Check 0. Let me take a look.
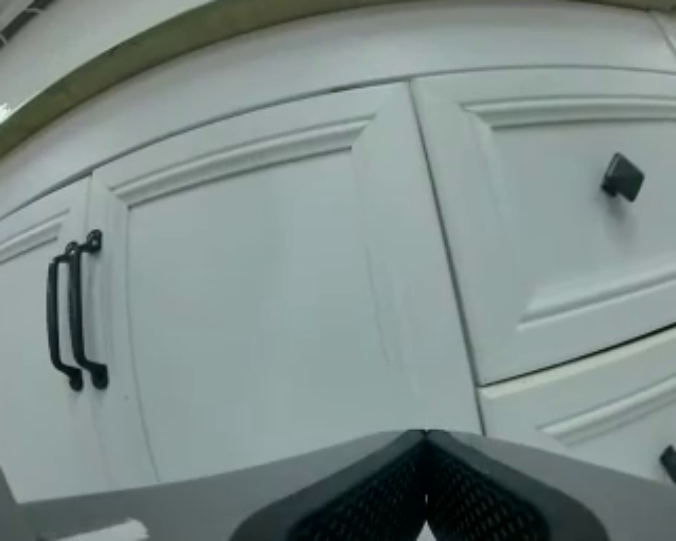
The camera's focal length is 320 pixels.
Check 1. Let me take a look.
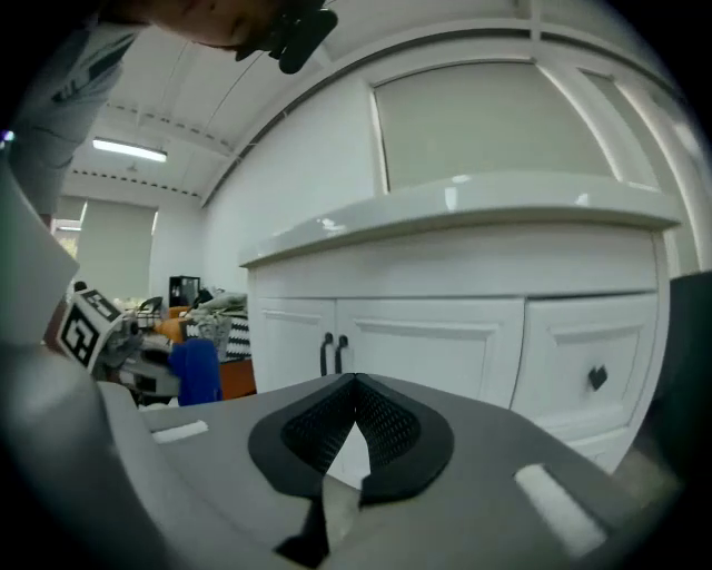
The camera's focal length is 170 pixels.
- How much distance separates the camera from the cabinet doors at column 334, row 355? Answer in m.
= 0.299
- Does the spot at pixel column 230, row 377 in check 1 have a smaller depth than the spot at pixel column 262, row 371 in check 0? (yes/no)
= no
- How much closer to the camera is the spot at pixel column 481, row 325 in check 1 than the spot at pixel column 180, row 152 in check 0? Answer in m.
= 0.062
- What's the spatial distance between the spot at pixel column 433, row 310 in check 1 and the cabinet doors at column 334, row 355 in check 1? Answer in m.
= 0.192
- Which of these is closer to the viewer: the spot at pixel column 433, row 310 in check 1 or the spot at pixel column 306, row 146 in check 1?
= spot at pixel column 433, row 310 in check 1
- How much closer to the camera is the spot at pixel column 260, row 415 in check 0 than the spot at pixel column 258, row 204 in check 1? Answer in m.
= 1.223
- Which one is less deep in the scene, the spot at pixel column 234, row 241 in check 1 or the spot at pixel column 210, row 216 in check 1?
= spot at pixel column 234, row 241 in check 1
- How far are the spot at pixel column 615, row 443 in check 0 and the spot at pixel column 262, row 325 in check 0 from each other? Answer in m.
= 0.251
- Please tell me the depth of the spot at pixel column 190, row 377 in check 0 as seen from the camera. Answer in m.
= 0.218
